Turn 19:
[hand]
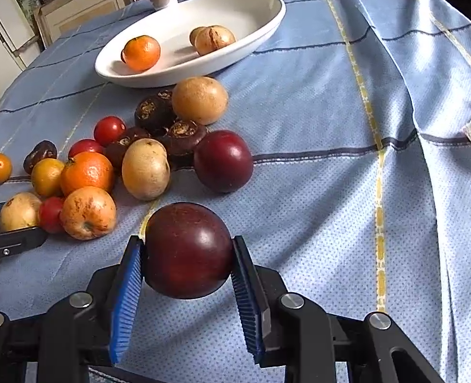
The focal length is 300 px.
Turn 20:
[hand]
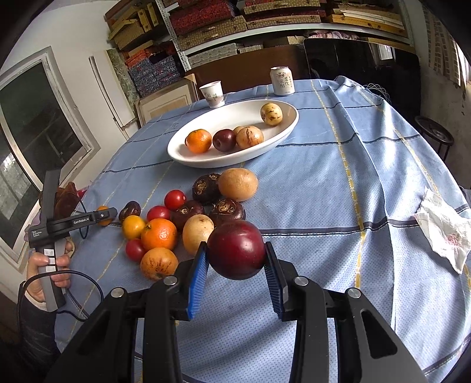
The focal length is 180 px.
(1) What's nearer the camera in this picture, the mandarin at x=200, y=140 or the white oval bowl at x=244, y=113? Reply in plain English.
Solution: Measured from the camera, the closer of the mandarin at x=200, y=140 and the white oval bowl at x=244, y=113 is the mandarin.
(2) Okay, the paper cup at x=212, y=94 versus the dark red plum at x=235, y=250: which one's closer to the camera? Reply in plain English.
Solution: Depth-wise, of the paper cup at x=212, y=94 and the dark red plum at x=235, y=250, the nearer is the dark red plum.
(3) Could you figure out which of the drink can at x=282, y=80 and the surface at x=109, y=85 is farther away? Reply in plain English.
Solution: In terms of distance to the camera, between the drink can at x=282, y=80 and the surface at x=109, y=85 the larger belongs to the surface at x=109, y=85.
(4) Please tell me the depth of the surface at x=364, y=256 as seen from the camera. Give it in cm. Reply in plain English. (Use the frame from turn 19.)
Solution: From where the picture was taken, the surface at x=364, y=256 is about 15.0 cm away.
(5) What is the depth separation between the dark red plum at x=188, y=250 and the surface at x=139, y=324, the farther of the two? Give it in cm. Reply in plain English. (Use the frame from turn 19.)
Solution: The depth offset of the surface at x=139, y=324 relative to the dark red plum at x=188, y=250 is 3.7 cm.
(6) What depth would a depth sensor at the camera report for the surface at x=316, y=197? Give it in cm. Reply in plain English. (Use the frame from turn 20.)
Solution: The scene depth at the surface at x=316, y=197 is 19.7 cm.
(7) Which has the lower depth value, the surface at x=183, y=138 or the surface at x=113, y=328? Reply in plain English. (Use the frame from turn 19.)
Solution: From the camera's viewpoint, the closer of the surface at x=183, y=138 and the surface at x=113, y=328 is the surface at x=113, y=328.
